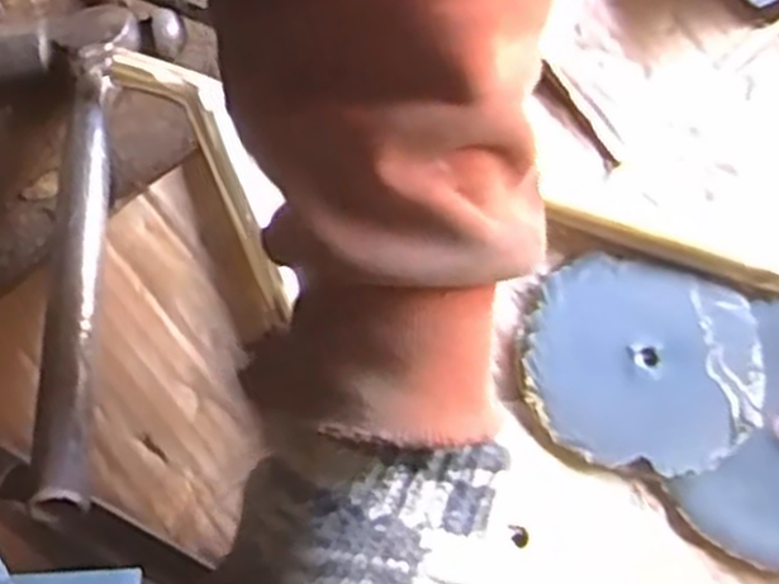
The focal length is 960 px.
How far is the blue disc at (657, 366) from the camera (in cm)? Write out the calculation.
Edges: (519, 366), (764, 366)
Real size ≈ 10.0 cm
Apparent size = 764 - 519 = 245 px
Depth = focal length × real size / apparent size = 960 × 10.0 / 245 = 39.2 cm
